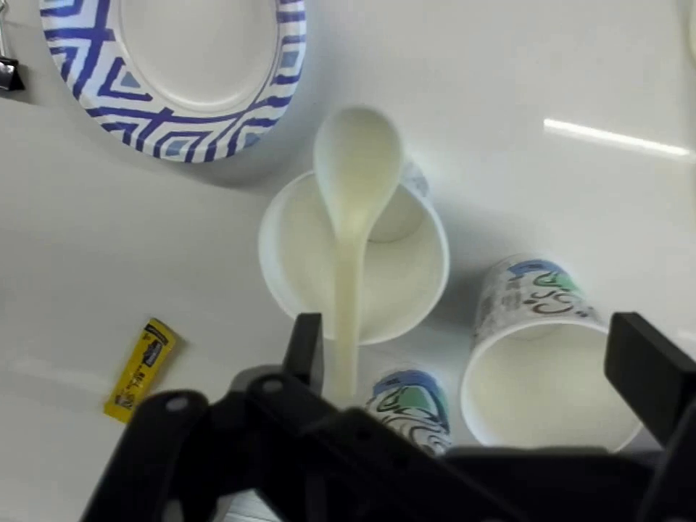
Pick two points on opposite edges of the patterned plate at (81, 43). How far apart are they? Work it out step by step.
True span ≈ 13.7 cm
Opposite edges: (64, 81), (299, 81)
Span in pixels = 299 - 64 = 235 px
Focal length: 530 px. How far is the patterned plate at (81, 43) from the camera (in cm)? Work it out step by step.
Depth = focal length * true span / span in pixels = 530 * 13.7 / 235 = 30.9 cm
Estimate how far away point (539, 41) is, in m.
0.30
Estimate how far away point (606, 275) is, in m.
0.34
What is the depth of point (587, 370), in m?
0.29
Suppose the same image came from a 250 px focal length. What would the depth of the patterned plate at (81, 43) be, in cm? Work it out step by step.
Depth = focal length * true span / span in pixels = 250 * 13.7 / 235 = 14.6 cm
